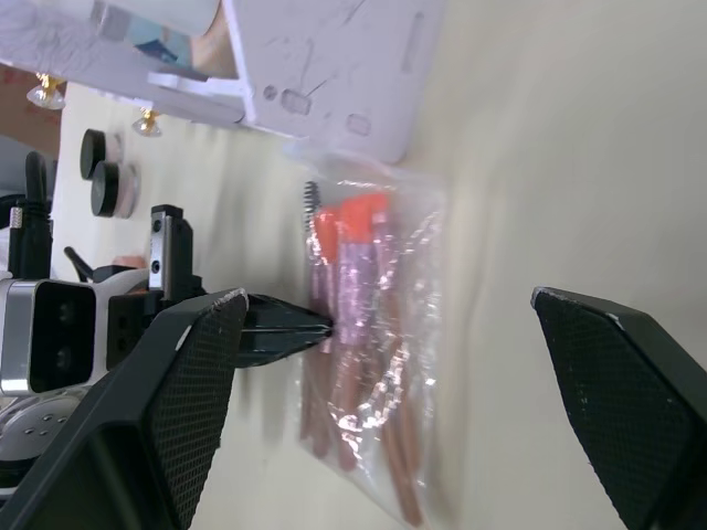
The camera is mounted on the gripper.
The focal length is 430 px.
depth order the surface at (465, 31) vs the surface at (320, 410) - farther: the surface at (320, 410)
lens-to-surface at (261, 264) distance: 243mm
the surface at (261, 264) → the surface at (686, 445) length: 209mm
deeper object, the surface at (401, 506) vs the surface at (291, 213): the surface at (291, 213)
viewer distance to the surface at (197, 116): 230mm
lens-to-surface at (686, 445) distance: 59mm
Euclidean the surface at (401, 506)–the surface at (465, 31): 173mm
distance the surface at (291, 213) to the surface at (197, 116): 73mm
